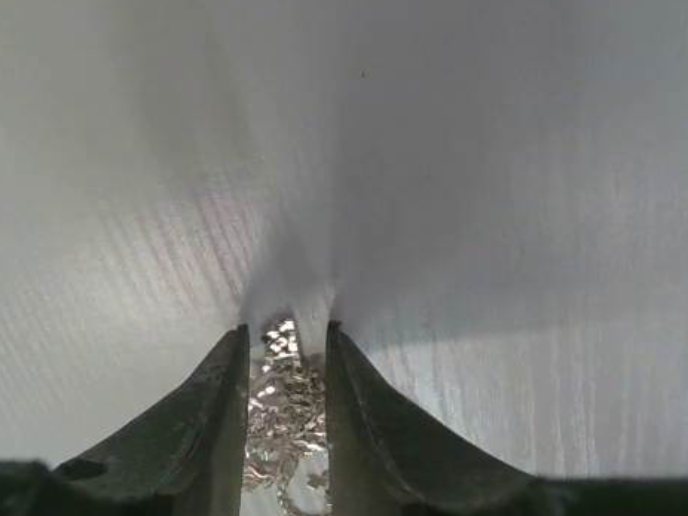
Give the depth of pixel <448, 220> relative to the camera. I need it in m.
About 0.132 m.
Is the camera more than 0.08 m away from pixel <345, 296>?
Yes.
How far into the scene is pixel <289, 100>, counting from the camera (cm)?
About 12.2 cm.
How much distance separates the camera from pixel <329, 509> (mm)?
About 181 mm.
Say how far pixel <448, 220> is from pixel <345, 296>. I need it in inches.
About 1.1 in.
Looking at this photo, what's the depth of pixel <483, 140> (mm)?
About 123 mm.
